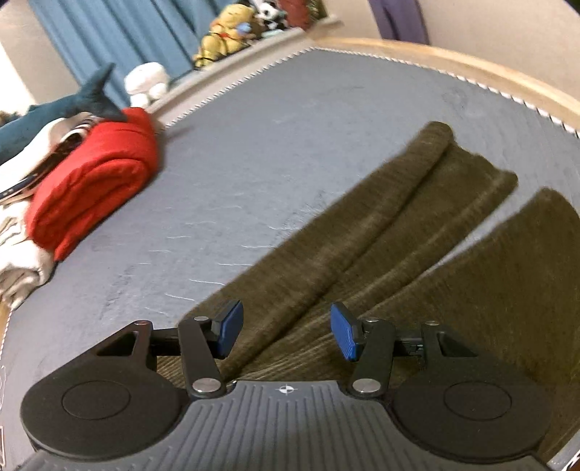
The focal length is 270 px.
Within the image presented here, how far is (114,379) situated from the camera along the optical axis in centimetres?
5.2

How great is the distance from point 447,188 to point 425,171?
40 millimetres

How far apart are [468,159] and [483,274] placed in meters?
0.199

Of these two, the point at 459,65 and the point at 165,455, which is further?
the point at 459,65

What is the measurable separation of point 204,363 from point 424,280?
252mm

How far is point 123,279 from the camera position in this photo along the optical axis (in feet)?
1.766

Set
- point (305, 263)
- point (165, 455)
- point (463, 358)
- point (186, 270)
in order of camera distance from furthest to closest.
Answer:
point (186, 270), point (305, 263), point (463, 358), point (165, 455)

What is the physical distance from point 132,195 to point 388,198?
2.785 feet

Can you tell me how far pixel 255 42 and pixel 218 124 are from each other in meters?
0.745

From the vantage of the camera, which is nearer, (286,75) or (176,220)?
(176,220)

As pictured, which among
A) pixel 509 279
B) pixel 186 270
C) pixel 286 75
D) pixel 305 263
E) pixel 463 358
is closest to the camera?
pixel 463 358

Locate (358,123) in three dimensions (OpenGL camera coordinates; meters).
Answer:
(0.154, 0.276, -0.549)

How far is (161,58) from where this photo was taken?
4.662 ft

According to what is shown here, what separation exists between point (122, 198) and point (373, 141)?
81.1cm

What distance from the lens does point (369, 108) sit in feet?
1.886

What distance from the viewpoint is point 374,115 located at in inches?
21.47

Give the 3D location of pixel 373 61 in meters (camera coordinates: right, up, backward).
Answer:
(0.307, 0.679, -0.786)

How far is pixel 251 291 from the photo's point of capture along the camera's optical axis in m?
0.336

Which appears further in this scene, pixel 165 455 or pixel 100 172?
pixel 100 172

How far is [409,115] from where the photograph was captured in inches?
19.72

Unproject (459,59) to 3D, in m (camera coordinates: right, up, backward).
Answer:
(0.481, 0.529, -0.512)

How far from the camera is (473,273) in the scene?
0.234 metres

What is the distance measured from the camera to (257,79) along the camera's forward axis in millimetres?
1100
